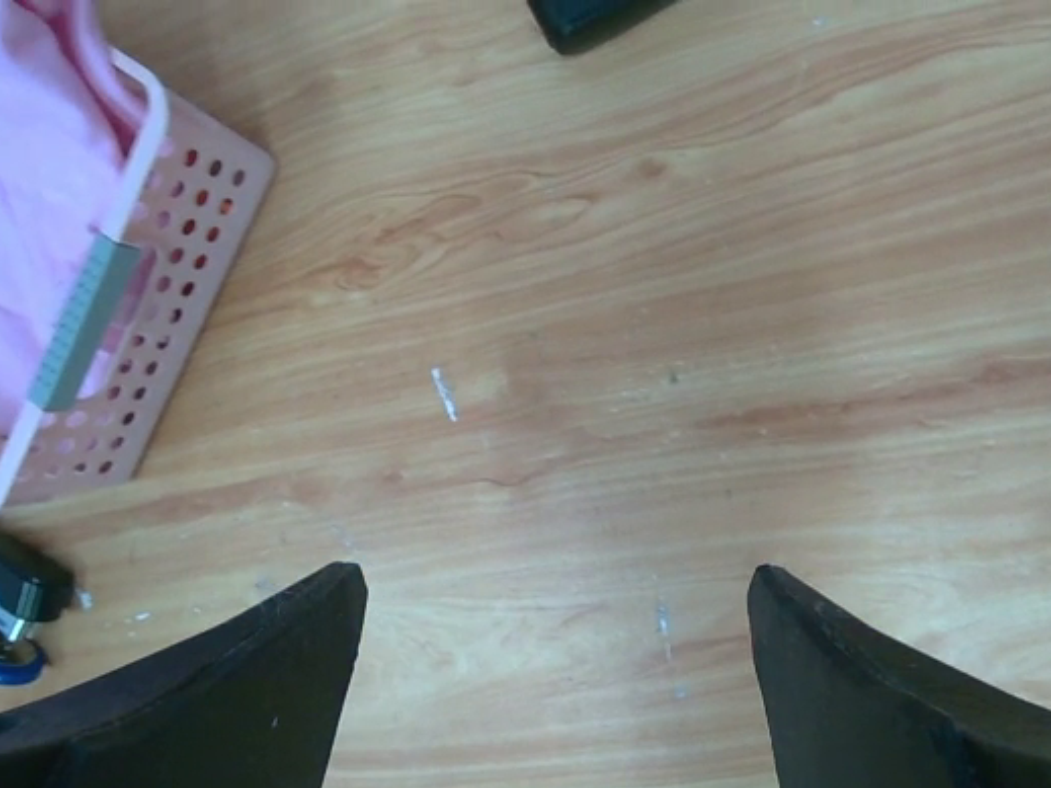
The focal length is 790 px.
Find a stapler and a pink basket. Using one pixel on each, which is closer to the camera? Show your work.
Stapler: at (7, 588), depth ≈ 42.1 cm
Pink basket: at (195, 183), depth ≈ 34.4 cm
Compare the depths: 34.4 < 42.1
Answer: pink basket
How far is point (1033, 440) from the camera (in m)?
0.296
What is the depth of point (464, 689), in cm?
37.5
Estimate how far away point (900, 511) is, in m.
0.312
